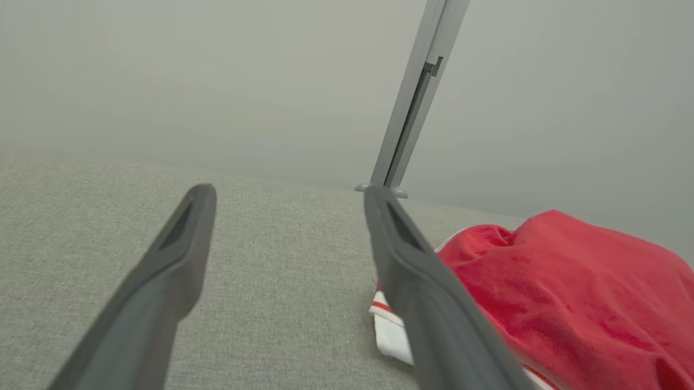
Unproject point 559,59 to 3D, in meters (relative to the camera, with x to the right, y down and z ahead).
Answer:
(0.373, -0.240, 0.720)

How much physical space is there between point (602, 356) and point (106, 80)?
731 mm

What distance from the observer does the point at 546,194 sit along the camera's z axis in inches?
33.79

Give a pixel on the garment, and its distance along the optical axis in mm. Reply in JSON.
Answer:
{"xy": [593, 310], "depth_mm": 240}

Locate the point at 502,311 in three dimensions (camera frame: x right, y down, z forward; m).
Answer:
(0.093, 0.071, 0.255)

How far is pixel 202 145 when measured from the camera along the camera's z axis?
0.703 m

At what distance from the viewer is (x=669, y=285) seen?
11.59 inches

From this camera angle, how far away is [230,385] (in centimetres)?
21.1

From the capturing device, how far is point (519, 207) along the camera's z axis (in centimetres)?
86.5

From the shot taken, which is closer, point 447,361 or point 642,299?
point 447,361

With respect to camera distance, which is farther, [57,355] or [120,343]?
[57,355]

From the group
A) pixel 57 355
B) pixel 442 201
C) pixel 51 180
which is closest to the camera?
pixel 57 355

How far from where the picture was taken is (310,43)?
645 mm

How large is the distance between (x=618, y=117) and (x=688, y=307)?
2.042 feet

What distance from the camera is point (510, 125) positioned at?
0.773m

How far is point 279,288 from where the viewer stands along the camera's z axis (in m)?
0.282

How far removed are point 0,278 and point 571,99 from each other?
85.8 cm

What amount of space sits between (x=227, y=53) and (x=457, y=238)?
50.4 centimetres
